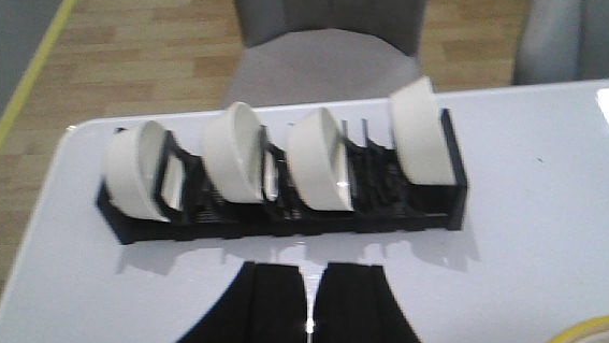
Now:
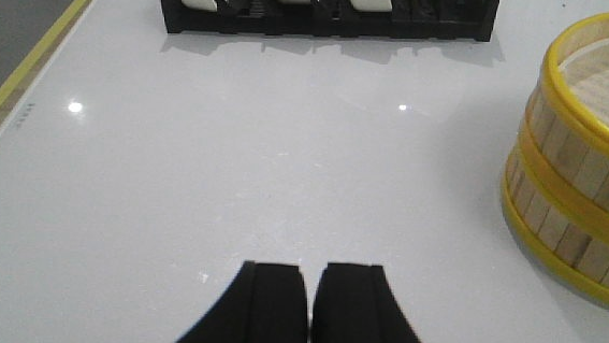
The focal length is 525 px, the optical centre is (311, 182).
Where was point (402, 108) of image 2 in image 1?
out of view
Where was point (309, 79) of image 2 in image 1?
hidden
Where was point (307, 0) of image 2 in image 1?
[259, 199]
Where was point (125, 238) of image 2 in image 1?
out of view
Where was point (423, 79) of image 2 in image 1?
hidden
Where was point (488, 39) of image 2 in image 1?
[459, 227]
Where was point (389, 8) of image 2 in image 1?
[350, 207]
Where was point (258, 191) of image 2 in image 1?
out of view
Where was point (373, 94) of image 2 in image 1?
hidden
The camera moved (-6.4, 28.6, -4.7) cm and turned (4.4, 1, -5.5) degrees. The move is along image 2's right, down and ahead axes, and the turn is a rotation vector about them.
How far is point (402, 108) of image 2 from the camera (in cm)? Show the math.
Same point in image 1: out of view, so can't triangulate
Depth by eye ≈ 55.6 cm
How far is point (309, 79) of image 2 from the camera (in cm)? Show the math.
Same point in image 1: hidden, so can't triangulate
Depth by eye ≈ 59.4 cm
